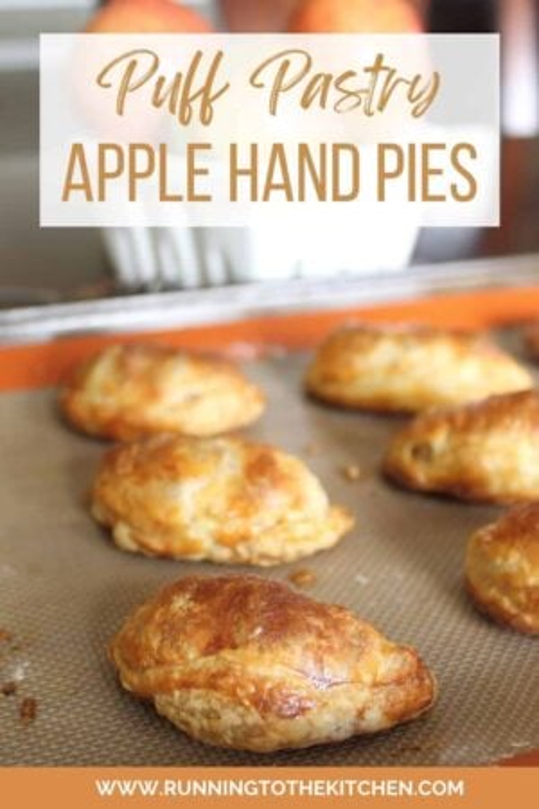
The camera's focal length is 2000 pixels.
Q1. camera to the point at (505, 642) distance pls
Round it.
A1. The distance between the lens and the point at (505, 642) is 71 centimeters.

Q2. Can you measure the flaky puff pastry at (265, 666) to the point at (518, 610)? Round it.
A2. Straight-line distance, the flaky puff pastry at (265, 666) to the point at (518, 610): 12 centimeters.

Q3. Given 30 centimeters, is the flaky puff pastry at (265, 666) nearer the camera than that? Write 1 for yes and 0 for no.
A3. 0

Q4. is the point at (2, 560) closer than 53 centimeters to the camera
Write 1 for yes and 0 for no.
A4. 0

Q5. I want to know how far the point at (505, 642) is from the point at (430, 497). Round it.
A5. The distance from the point at (505, 642) to the point at (430, 497) is 13 centimeters.

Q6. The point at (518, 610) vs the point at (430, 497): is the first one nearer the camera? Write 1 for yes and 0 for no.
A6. 1

